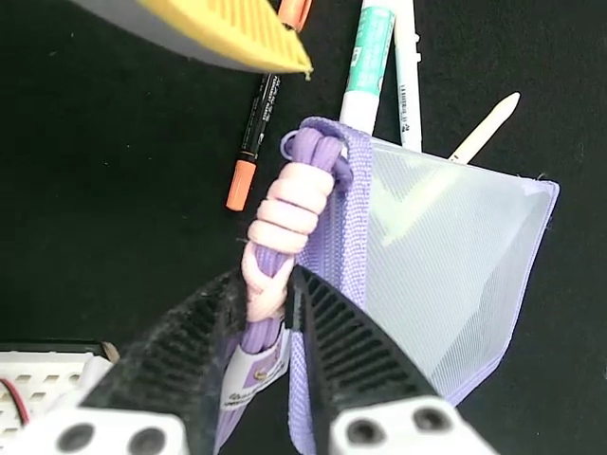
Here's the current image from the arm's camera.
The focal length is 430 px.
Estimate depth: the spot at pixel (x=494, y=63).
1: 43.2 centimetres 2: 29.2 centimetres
2: 29.2 centimetres
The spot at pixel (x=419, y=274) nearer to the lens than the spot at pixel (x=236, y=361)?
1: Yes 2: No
2: No
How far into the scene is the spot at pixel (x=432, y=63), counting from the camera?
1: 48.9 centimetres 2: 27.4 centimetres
2: 27.4 centimetres
